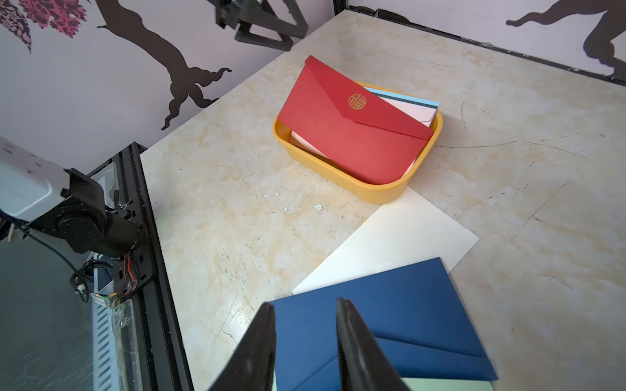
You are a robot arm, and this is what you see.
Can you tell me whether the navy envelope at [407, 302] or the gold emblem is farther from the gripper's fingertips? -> gold emblem
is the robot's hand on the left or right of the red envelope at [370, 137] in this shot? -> left
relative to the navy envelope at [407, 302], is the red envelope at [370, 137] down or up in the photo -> up
